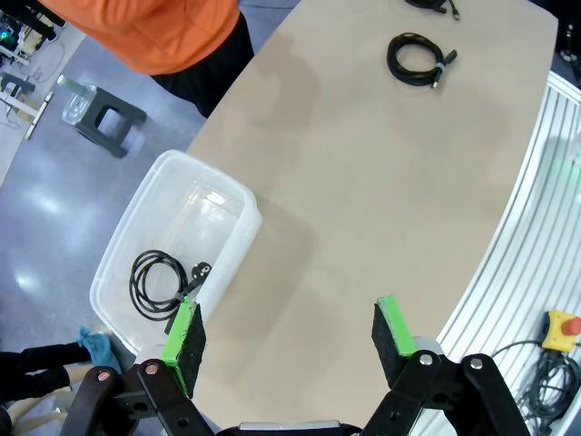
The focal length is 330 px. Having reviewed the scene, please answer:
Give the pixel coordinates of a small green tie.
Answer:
(440,65)

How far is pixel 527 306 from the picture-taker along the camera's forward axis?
1.834ft

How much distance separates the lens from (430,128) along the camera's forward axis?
21.49 inches

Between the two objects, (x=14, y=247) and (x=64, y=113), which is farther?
(x=14, y=247)

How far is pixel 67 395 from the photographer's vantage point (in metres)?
1.668

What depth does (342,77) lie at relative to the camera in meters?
0.609

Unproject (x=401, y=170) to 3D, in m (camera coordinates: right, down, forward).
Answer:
(0.195, -0.093, 0.545)

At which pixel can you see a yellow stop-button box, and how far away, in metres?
[558,331], 0.478 metres

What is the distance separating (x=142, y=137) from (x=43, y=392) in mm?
1567

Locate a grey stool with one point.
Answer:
[110, 119]

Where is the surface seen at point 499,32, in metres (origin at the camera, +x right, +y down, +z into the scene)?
(0.475, -0.432, 0.543)

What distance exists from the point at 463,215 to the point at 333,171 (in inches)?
9.48

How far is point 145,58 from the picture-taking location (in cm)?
68.7

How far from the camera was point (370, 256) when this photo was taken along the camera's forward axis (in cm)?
53.1

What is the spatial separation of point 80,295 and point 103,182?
74.4cm

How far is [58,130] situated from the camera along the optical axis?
7.042 ft

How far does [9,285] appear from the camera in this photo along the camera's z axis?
78.76 inches

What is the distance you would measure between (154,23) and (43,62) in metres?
3.343

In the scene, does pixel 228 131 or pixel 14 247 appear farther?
pixel 14 247

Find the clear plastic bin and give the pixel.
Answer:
[246,204]

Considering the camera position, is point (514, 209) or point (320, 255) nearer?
point (320, 255)
